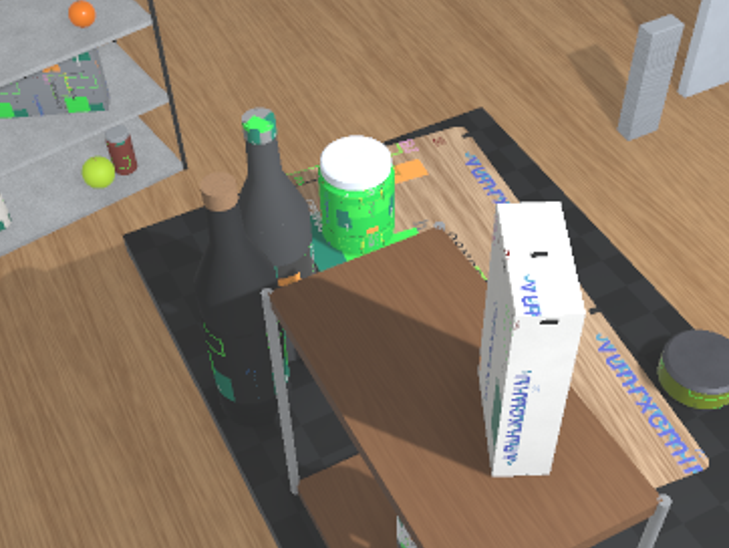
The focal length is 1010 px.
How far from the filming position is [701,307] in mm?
2306

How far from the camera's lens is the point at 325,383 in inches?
27.85

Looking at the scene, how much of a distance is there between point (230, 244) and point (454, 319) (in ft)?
0.753

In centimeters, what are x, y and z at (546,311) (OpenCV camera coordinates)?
(9.7, 2.0, 53.5)

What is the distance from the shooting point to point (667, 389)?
1.045 m

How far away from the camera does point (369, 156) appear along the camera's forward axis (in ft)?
3.754

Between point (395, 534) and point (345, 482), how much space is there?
7.5 centimetres

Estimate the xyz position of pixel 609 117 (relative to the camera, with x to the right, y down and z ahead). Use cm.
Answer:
(66.4, -42.2, 277.5)

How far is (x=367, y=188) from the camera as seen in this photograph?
112.5 cm

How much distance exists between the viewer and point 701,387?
3.326ft

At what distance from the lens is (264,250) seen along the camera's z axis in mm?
967

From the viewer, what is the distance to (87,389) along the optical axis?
2.184 m

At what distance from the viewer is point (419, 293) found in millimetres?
764

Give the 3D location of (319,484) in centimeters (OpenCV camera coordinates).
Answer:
(-4.4, 20.5, 96.9)
